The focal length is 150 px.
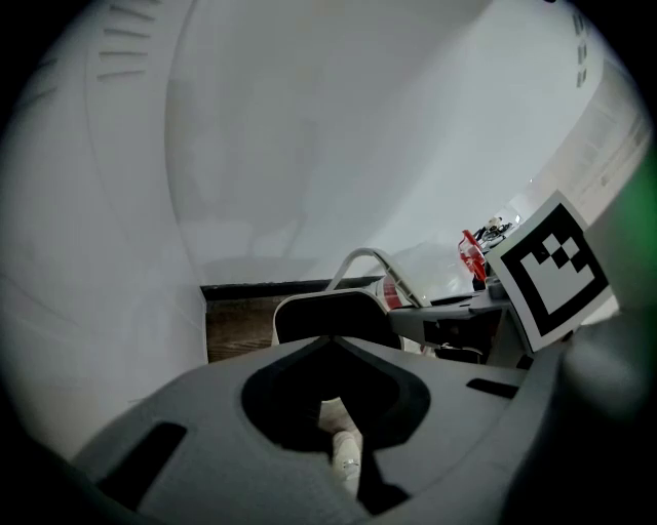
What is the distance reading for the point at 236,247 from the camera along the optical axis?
303mm

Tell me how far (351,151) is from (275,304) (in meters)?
0.511

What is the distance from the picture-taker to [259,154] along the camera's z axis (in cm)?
17.0

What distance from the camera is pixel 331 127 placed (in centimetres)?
16.6

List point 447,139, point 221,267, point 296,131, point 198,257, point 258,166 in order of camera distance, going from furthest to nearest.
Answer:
point 221,267, point 198,257, point 447,139, point 258,166, point 296,131

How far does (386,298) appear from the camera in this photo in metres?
0.530

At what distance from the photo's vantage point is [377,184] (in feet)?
0.890

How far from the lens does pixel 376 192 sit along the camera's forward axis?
290 millimetres

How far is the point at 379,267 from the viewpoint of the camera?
0.647m

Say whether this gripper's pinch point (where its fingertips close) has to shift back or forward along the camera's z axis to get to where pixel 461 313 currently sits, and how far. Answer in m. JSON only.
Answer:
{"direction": "back", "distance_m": 0.022}

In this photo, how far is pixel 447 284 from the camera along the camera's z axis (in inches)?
15.12

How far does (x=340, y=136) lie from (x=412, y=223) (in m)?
0.345

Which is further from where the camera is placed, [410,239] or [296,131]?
[410,239]

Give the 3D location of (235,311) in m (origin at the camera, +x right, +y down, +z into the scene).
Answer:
(-0.309, 0.163, 0.463)

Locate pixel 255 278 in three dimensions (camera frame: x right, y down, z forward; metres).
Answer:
(-0.215, 0.047, 0.432)

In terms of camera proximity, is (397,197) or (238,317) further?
(238,317)

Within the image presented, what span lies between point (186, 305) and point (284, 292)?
329mm

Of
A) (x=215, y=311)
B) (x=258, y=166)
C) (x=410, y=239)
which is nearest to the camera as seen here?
(x=258, y=166)

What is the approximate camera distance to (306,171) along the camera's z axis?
215 millimetres

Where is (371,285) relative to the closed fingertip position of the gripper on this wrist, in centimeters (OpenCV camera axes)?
(18.2, 4.9, 55.8)

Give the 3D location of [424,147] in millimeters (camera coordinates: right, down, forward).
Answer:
(175, -210, 217)

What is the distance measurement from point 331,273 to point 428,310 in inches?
17.42

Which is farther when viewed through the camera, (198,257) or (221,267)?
(221,267)

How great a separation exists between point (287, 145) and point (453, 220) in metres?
0.618

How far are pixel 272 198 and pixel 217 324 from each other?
43.7 cm

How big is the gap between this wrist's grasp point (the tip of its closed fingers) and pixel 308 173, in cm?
22.3

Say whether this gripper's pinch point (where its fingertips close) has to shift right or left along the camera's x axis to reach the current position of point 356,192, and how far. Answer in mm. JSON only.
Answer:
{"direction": "right", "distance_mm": 46}
